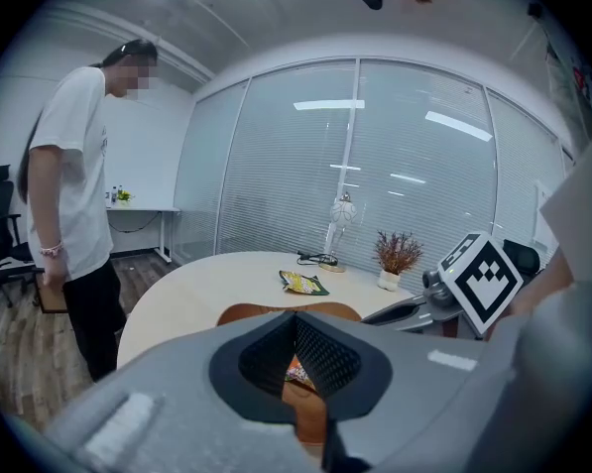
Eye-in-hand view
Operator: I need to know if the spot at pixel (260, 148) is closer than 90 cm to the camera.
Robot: no
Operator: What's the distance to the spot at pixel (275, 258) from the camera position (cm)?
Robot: about 75.9 cm
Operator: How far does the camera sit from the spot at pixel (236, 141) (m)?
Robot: about 1.230 m
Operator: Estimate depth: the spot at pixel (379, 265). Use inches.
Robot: about 33.4 in
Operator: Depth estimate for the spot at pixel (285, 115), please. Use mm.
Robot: about 1038 mm
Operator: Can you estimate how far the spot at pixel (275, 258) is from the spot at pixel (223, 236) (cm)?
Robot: about 83.1 cm
